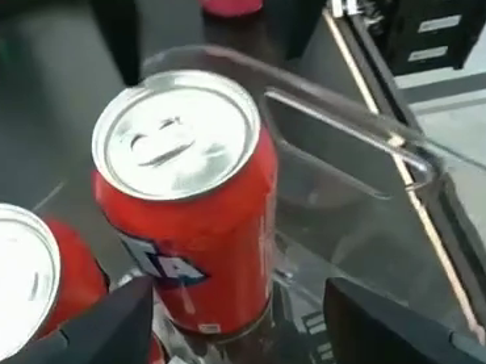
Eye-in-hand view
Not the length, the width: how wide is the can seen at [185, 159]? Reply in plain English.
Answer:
Around 5.4 centimeters, I'd say.
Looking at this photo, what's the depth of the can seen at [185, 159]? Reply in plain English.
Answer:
Somewhere near 12.1 centimeters.
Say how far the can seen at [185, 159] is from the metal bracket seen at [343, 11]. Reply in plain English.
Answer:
Just about 30.2 centimeters.
